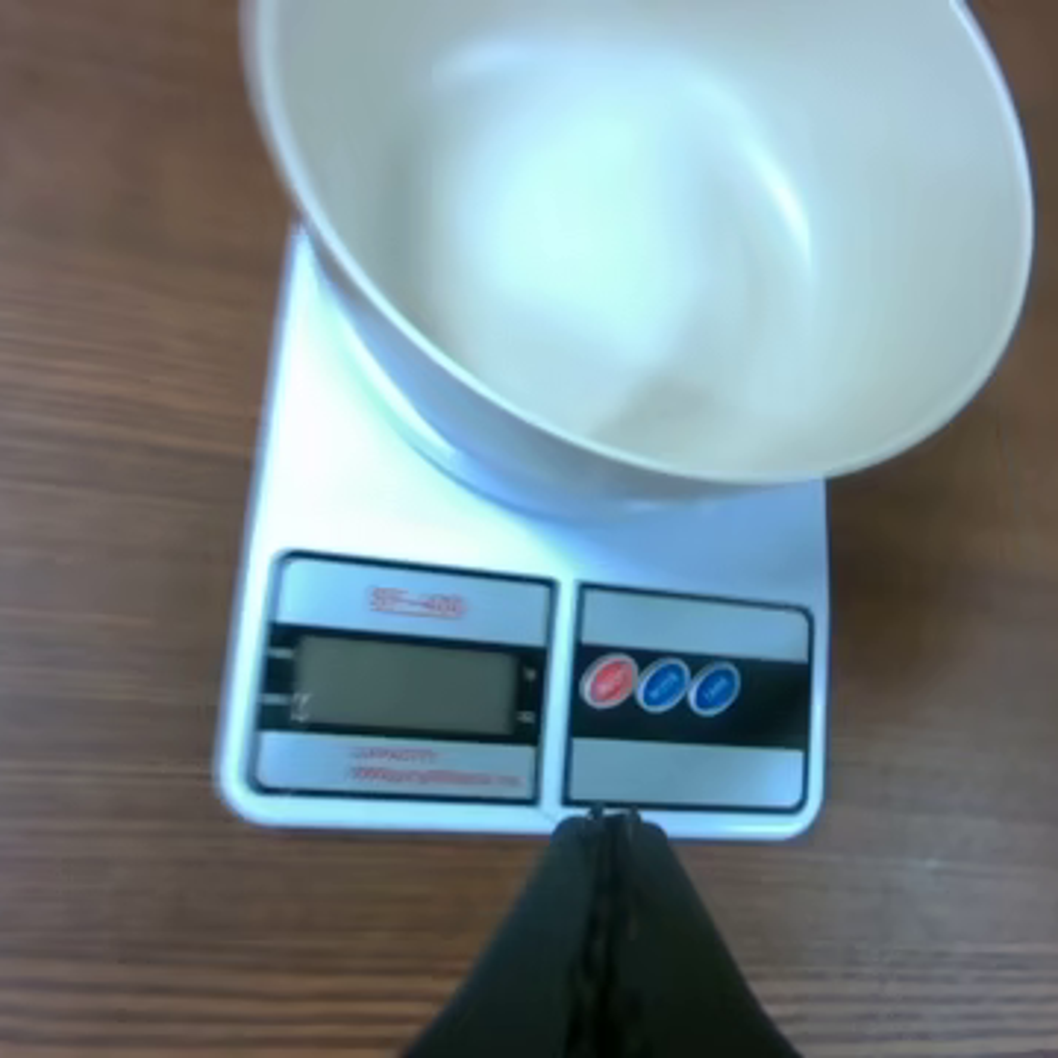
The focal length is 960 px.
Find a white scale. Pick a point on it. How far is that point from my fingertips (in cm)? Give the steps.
Where the fingertips would meet: at (613, 868), depth ~ 9.5 cm
White scale: at (512, 665), depth ~ 23.6 cm
Ahead = object depth - fingertip depth = 23.6 - 9.5 = 14.1 cm
Right of the fingertips ~ -2.6 cm
Down from the fingertips ~ -0.1 cm
Total distance = sqrt(ahead**2 + right**2 + down**2) = sqrt(14.1**2 + (-2.6)**2 + (-0.1)**2) = 14.3 cm
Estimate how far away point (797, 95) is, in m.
0.254
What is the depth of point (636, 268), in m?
0.257
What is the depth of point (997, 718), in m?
0.303
